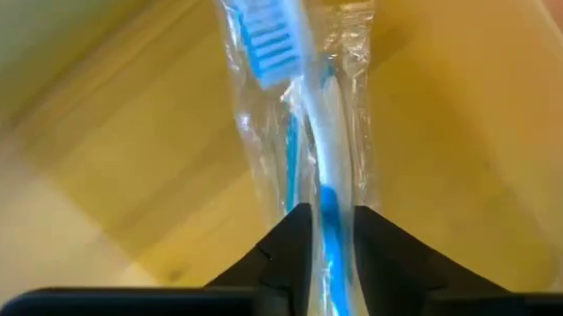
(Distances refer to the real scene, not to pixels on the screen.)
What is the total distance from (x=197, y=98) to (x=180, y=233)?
0.06 m

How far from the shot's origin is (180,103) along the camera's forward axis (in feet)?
0.49

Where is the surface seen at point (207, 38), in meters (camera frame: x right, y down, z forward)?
(-0.031, -0.050, 0.145)

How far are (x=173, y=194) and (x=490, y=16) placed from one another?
0.16m

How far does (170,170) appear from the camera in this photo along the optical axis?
0.507 feet

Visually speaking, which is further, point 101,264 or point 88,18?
point 101,264

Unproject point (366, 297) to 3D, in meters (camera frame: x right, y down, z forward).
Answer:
(0.023, 0.037, 0.087)

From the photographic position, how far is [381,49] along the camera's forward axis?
0.480ft

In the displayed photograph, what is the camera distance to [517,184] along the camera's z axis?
156 millimetres

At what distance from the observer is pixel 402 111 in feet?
0.49

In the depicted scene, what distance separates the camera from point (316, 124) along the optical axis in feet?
0.41

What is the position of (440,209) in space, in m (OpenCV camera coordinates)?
(0.078, 0.025, 0.158)

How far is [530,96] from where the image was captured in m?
0.15

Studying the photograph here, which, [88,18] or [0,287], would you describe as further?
[0,287]

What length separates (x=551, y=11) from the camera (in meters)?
0.14

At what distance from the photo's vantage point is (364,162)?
15.3cm

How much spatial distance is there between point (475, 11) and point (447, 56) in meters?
0.02

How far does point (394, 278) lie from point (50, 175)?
15.0 cm

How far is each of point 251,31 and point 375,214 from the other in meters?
0.08

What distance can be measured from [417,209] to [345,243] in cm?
5.7
